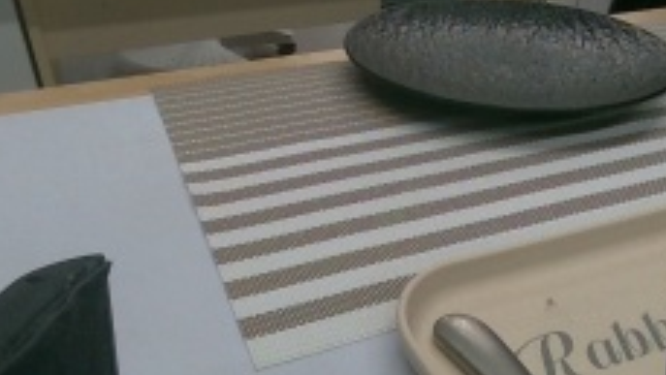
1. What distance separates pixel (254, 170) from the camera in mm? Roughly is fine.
Roughly 318 millimeters from the viewpoint.
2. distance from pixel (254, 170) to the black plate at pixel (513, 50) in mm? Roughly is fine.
Close to 221 millimeters.
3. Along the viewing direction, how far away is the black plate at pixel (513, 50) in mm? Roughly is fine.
The black plate at pixel (513, 50) sits about 442 millimeters away.
